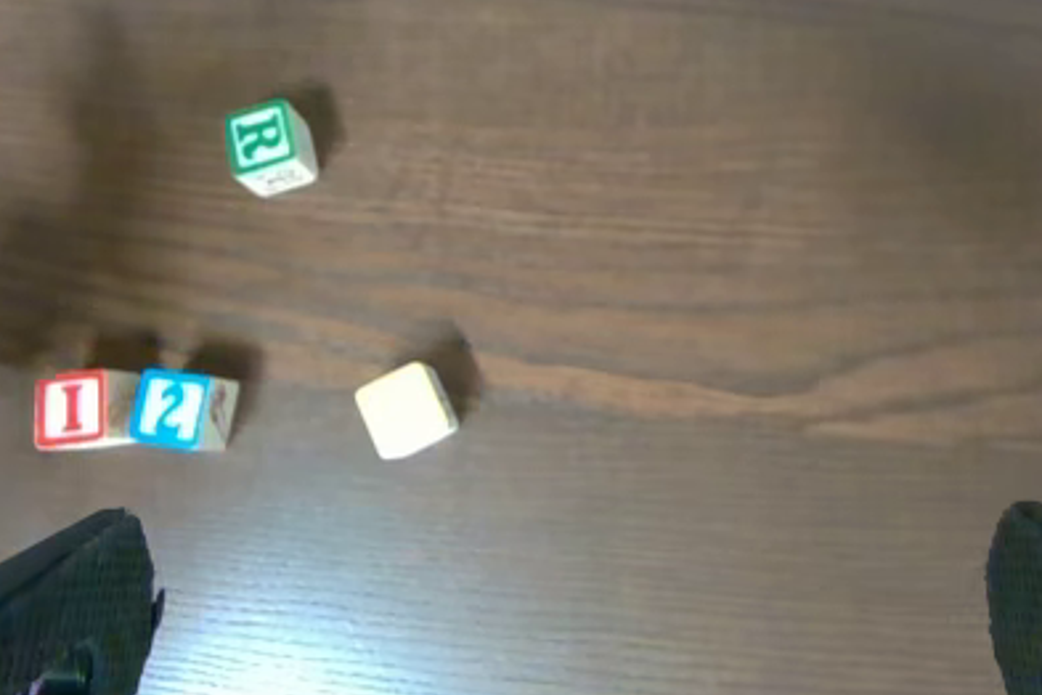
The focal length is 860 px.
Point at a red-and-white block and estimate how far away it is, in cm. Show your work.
Location: (83, 399)
Endpoints: (35, 409), (131, 409)
Size in the image = 131 - 35 = 96 px
Physical size ~ 3.8 cm
Distance from the camera = focal length * physical size / size in the image = 860 * 3.8 / 96 = 34.0 cm
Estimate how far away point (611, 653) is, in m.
0.352
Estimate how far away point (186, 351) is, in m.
0.388
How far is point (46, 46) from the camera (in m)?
0.426
